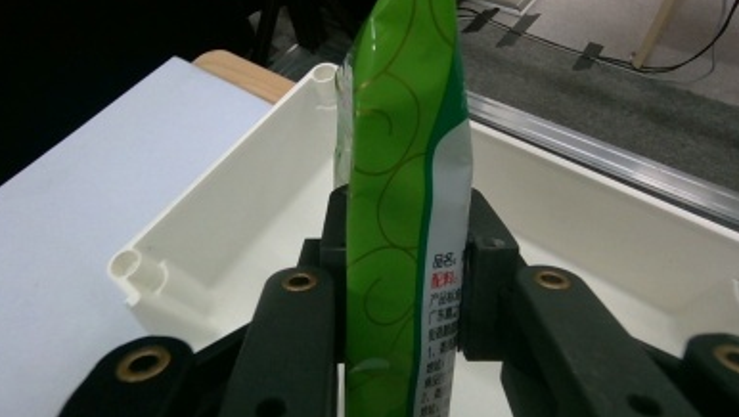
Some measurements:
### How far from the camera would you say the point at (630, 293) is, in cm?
25.5

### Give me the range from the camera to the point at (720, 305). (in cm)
21.3

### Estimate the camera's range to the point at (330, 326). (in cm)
6.4

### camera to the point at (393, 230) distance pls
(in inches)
2.8

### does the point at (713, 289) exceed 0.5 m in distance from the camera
no

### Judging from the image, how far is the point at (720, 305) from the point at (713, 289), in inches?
0.3

